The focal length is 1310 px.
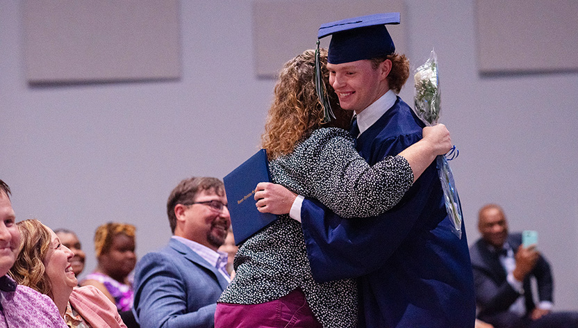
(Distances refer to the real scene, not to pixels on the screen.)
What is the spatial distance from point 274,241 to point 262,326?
32 cm

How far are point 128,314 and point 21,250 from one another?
1927 millimetres

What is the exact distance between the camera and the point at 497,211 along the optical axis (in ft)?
39.4

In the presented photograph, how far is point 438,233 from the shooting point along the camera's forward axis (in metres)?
4.10

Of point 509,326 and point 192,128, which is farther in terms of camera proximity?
point 192,128

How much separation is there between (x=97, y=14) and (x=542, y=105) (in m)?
4.82

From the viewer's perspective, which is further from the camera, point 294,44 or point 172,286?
point 294,44

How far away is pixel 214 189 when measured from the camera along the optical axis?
6898 millimetres

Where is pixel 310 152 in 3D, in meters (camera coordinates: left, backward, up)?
(-0.07, -4.19, 0.04)

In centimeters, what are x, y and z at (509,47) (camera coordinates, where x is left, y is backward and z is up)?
(-236, -1397, 124)

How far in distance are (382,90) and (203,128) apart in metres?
9.13

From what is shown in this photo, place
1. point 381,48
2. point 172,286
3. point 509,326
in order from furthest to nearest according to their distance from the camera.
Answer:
point 509,326 > point 172,286 > point 381,48

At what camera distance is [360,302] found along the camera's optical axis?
4336mm

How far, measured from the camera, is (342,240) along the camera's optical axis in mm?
4023

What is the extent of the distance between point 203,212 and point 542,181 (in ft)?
25.9

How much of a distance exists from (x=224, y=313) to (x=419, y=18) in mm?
9891

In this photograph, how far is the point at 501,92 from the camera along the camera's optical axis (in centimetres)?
1395

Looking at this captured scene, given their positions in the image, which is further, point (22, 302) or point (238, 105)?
point (238, 105)

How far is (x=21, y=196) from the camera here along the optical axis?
12.9 meters

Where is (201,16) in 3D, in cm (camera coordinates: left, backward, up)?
(90, -1348, 152)

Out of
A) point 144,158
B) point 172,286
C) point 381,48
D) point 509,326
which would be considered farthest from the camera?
point 144,158

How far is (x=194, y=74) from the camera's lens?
13.5 metres

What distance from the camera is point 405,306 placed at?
159 inches
